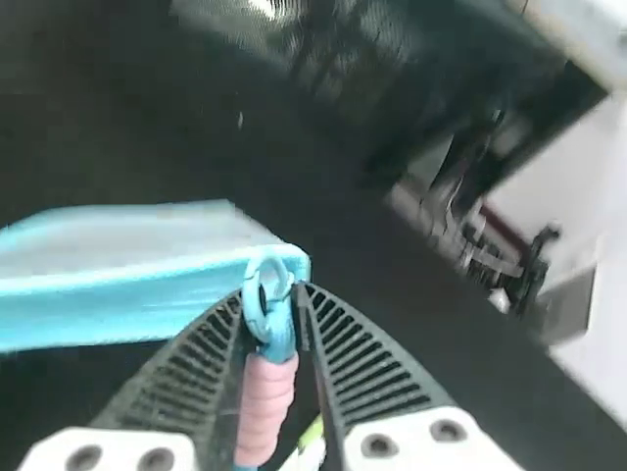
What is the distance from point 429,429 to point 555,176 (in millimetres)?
1391

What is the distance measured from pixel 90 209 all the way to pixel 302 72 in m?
0.279

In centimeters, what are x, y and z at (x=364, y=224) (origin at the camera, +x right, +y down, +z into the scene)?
(5.9, -0.5, 45.5)

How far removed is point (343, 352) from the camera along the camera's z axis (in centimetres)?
10.4

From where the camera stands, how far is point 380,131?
0.522m

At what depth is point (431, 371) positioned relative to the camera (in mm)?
390

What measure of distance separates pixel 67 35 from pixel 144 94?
0.295 feet

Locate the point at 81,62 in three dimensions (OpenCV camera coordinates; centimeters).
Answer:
(-20.6, -15.2, 40.8)

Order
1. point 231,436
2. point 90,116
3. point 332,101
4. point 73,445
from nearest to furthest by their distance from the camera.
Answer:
1. point 73,445
2. point 231,436
3. point 90,116
4. point 332,101

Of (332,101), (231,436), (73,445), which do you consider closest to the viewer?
(73,445)

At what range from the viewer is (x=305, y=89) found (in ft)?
1.693

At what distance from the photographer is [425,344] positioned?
40.4cm

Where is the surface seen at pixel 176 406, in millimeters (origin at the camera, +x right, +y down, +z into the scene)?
(-25, 34, 86)

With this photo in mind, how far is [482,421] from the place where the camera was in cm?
38.5

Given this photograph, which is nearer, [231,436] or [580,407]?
[231,436]

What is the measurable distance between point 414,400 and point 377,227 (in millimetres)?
376

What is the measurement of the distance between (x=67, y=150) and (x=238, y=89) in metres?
0.195

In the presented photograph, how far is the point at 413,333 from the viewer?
0.405 m

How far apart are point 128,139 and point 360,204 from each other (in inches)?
9.08

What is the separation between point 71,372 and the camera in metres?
0.268

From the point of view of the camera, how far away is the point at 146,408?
8.5 centimetres
